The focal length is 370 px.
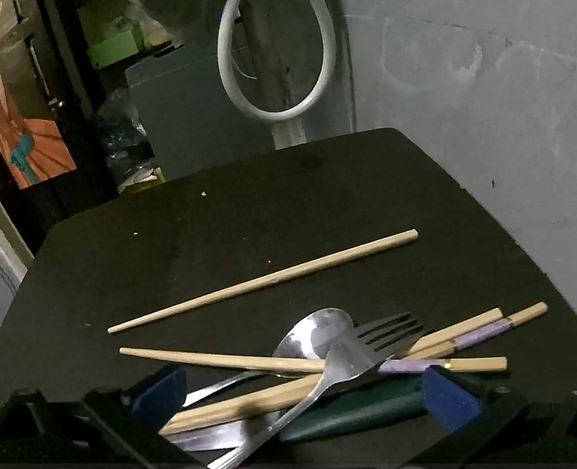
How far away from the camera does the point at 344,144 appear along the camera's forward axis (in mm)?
431

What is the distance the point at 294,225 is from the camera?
0.32 m

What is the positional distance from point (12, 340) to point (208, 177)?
289mm

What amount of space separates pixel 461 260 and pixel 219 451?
19.8 cm

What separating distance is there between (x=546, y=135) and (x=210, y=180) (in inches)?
13.80

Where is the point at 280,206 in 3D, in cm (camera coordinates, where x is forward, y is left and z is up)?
(34.5, 0.7, 2.6)

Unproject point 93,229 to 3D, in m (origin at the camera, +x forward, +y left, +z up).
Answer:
(0.416, 0.240, 0.012)

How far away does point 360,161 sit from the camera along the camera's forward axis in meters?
0.39

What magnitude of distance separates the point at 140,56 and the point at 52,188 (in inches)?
29.93

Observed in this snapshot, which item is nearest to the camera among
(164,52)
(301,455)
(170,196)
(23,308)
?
(301,455)

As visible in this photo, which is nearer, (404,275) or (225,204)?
(404,275)

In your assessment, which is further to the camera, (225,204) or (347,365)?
(225,204)

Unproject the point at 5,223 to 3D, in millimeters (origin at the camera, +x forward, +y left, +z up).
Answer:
(736, 707, 52)

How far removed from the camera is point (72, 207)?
1.56m

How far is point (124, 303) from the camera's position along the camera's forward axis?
0.28 m

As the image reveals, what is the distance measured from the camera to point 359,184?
0.35 meters

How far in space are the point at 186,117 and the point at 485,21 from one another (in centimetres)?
93.4

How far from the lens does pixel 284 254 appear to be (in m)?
0.29

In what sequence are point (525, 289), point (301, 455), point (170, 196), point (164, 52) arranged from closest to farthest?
point (301, 455) < point (525, 289) < point (170, 196) < point (164, 52)

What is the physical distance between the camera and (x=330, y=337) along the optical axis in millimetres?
191

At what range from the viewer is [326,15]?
48.5cm

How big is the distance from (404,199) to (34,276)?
413mm
